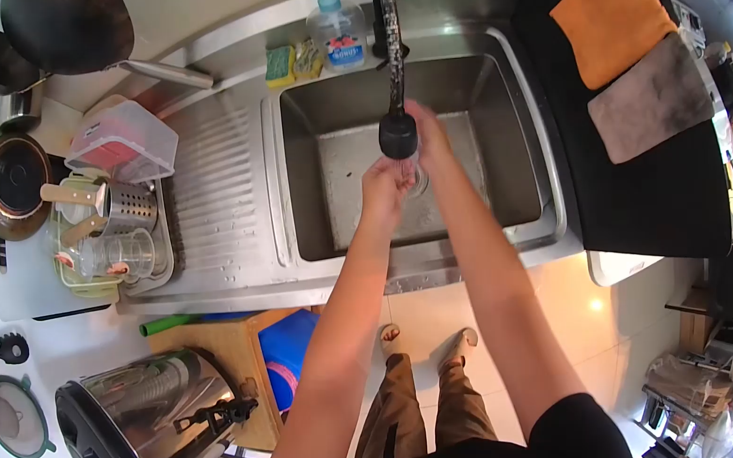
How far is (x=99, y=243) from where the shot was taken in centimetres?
36.2

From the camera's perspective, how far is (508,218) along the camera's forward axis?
551 millimetres

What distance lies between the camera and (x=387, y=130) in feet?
1.059

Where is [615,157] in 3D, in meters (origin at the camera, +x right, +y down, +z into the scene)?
(0.327, -0.092, 0.263)

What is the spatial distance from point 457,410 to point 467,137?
720mm

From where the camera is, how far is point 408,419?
2.022 ft

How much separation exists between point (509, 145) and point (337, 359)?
0.459 metres

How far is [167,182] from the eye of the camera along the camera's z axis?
50.7 centimetres

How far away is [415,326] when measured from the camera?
1.288 m

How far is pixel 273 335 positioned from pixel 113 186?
476mm

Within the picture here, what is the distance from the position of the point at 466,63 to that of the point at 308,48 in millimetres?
321

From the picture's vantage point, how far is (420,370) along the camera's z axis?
1.107 metres

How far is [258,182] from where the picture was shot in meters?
0.462

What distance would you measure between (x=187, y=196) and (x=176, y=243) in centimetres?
10.0

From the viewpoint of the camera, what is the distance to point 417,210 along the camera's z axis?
2.247 feet

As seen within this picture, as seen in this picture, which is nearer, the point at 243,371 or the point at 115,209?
the point at 115,209

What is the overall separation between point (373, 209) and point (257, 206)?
21.6 centimetres

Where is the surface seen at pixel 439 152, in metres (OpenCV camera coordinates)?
(0.098, -0.102, 0.369)

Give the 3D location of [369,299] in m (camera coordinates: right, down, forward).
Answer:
(0.004, 0.083, 0.335)
